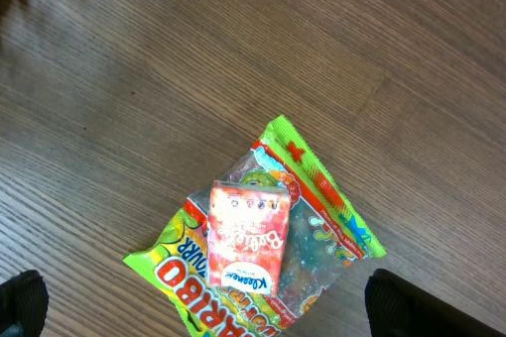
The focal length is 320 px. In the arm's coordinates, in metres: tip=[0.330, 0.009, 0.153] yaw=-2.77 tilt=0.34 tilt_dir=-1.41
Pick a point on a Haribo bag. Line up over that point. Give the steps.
Haribo bag: at (234, 320)
Spot straight below the gripper: (192, 189)
Gap right in the image ≈ 0.032 m
Gap up in the image ≈ -0.098 m
Image right, in the arm's axes = (cos(yaw), sin(yaw)) = (cos(-2.77), sin(-2.77)) = (-0.932, -0.363)
Image up, in the arm's axes = (-sin(yaw), cos(yaw)) = (0.363, -0.932)
Move = gap right × image right + gap up × image up = 0.032 × (-0.932, -0.363) + (-0.098) × (0.363, -0.932) = (-0.065, 0.080) m
New position = tip + move = (0.330, 0.009) + (-0.065, 0.080) = (0.265, 0.089) m
Length of the move = √((-0.065)² + 0.080²) = 0.103 m
Lined up before the move (within 0.02 m)? 0.103 ≥ 0.02, so no
